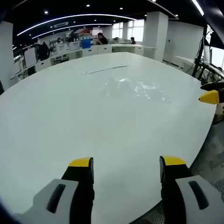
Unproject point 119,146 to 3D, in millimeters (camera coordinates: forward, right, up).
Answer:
(195, 15, -71)

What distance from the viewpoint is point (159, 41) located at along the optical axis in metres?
3.120

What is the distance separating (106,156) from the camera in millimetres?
179

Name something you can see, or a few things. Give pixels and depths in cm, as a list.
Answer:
- bag [137,87]: 37.3 cm
- table [58,112]: 28.2 cm

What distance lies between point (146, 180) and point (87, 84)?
15.97 inches

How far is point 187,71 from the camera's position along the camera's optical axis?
1523mm

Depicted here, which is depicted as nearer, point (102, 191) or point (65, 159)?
point (102, 191)

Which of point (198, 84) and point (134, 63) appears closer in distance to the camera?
point (198, 84)

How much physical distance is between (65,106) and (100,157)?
210 mm

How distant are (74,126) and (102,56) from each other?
88.7cm

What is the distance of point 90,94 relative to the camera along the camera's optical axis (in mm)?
350

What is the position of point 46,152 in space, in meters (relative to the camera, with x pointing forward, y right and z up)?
(0.179, -0.157, -0.093)

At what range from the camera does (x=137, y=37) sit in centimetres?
405.8

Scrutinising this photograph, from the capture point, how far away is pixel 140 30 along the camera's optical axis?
144.25 inches

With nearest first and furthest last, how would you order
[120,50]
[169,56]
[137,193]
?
[137,193] → [120,50] → [169,56]

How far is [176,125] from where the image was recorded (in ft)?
0.730

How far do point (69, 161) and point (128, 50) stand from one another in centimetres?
342.5

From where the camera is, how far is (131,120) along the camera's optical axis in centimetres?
24.7
